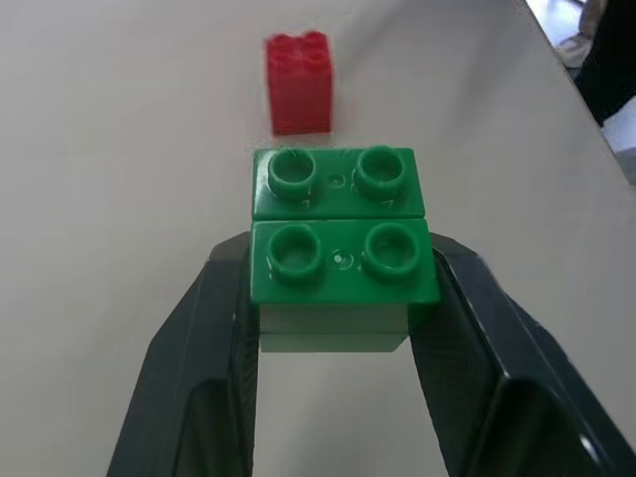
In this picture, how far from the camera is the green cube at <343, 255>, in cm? 7.6 centimetres.
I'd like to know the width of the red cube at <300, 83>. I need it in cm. 3.0 centimetres.
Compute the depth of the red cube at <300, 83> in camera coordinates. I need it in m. 0.207 metres.
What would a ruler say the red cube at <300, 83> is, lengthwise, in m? 0.049 metres.
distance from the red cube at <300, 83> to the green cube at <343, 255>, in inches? 5.8 inches.
